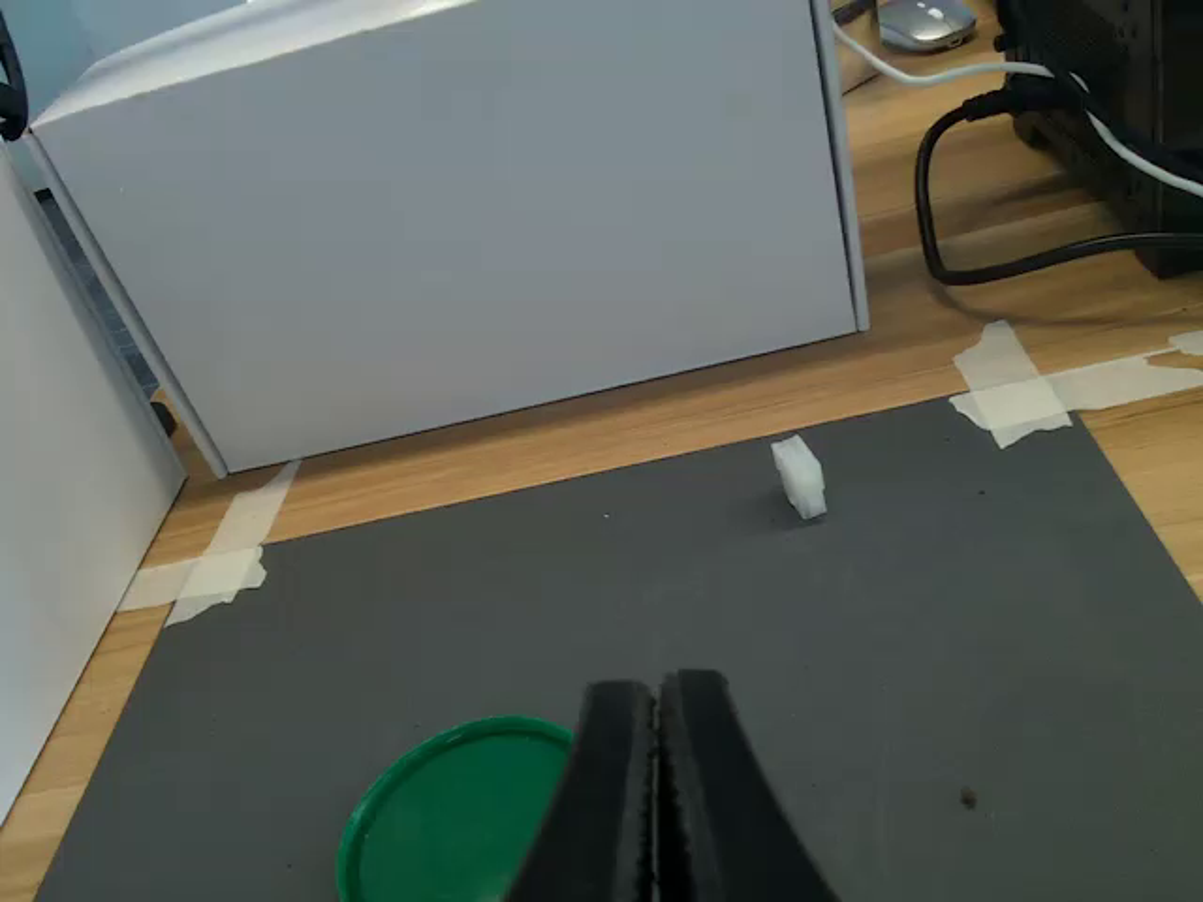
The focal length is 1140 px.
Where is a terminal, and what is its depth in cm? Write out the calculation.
Location: (801, 476)
Endpoints: (787, 438), (817, 515)
Size in the image = √((817 − 787)² + (515 − 438)²) = 83 px
True size ≈ 3.3 cm
Distance = focal length × true size / size in the image = 1140 × 3.3 / 83 = 45.3 cm
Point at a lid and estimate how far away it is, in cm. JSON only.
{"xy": [442, 816], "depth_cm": 37.5}
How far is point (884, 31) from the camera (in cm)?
94.3
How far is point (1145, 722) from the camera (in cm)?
33.7
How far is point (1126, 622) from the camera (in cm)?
36.9
